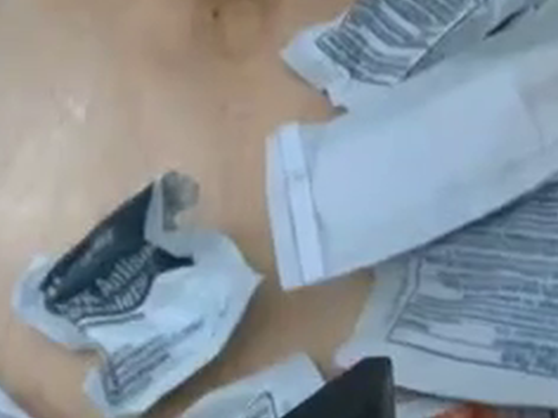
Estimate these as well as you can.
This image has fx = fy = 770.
the spot at pixel 514,145 distance to camera: 124 millimetres
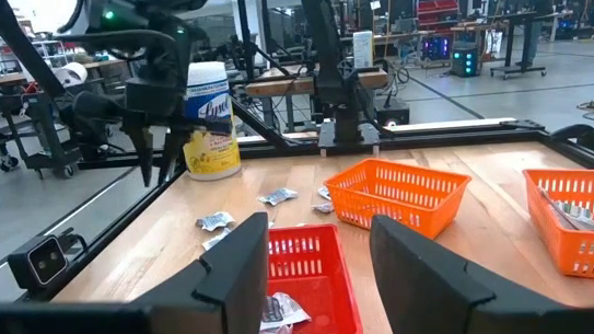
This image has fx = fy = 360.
the spot at pixel 503,265 distance to camera: 400 millimetres
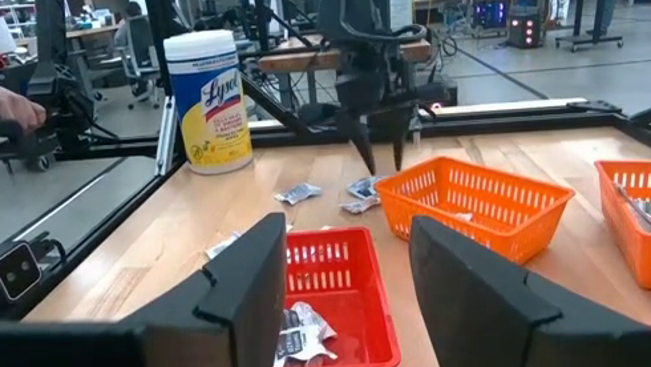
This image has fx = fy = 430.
the spot at pixel 525,301 distance to camera: 64 millimetres
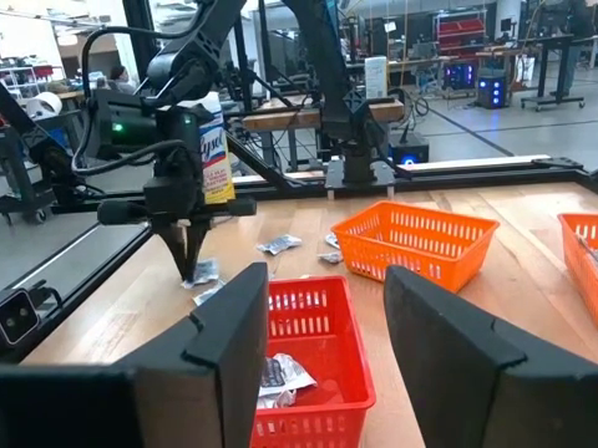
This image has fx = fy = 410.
the spot at pixel 293,387 distance to camera: 338 millimetres
